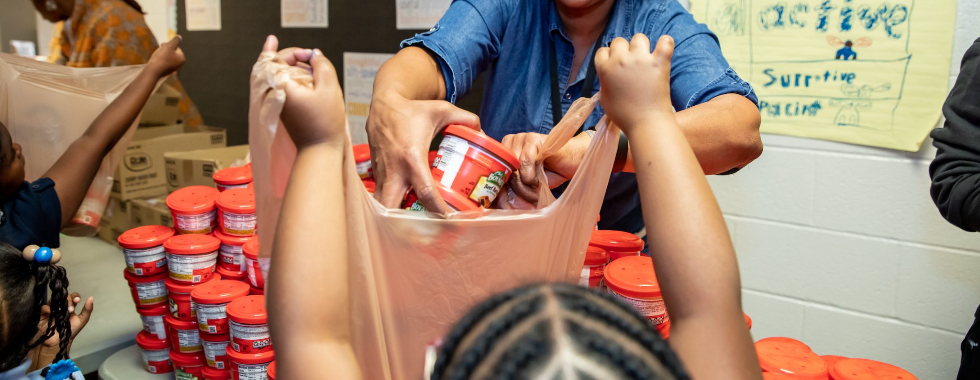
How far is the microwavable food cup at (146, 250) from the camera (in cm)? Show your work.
Endpoints: (118, 236), (172, 236)
Actual span ~ 11.6 cm
Span in the image = 172 - 118 = 54 px
Focal length ~ 620 px
Depth = focal length * actual span / span in the image = 620 * 11.6 / 54 = 133.2 cm
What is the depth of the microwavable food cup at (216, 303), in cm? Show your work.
Endpoints: (190, 293), (249, 293)
Actual span ~ 11.2 cm
Span in the image = 249 - 190 = 59 px
Depth = focal length * actual span / span in the image = 620 * 11.2 / 59 = 117.7 cm
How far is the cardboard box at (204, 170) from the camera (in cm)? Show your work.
Endpoints: (165, 169), (250, 160)
Actual span ~ 28.9 cm
Span in the image = sqrt((250 - 165)**2 + (169 - 160)**2) = 85 px
Depth = focal length * actual span / span in the image = 620 * 28.9 / 85 = 210.8 cm
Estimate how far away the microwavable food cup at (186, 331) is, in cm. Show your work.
Endpoints: (166, 316), (202, 350)
Actual span ~ 10.3 cm
Span in the image = sqrt((202 - 166)**2 + (350 - 316)**2) = 50 px
Depth = focal length * actual span / span in the image = 620 * 10.3 / 50 = 127.7 cm
